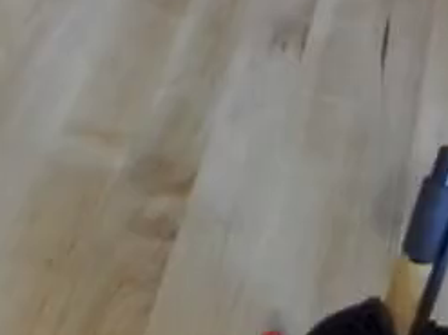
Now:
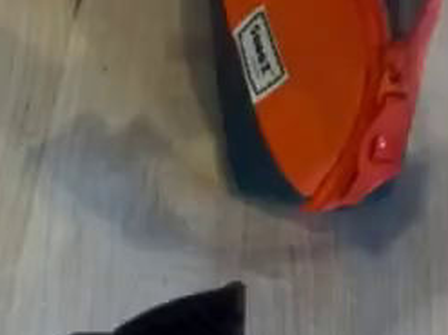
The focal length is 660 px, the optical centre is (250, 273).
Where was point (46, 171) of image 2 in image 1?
out of view
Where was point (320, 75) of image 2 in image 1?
out of view
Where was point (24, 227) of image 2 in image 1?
out of view
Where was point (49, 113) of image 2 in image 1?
out of view
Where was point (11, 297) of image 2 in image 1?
out of view
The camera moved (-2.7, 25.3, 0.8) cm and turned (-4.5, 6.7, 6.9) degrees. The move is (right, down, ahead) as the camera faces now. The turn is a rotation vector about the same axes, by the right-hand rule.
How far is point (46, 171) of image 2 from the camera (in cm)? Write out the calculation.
Same point in image 1: out of view, so can't triangulate
Estimated depth ≈ 28.8 cm
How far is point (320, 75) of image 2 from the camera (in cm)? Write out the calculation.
Same point in image 1: out of view, so can't triangulate
Estimated depth ≈ 25.6 cm
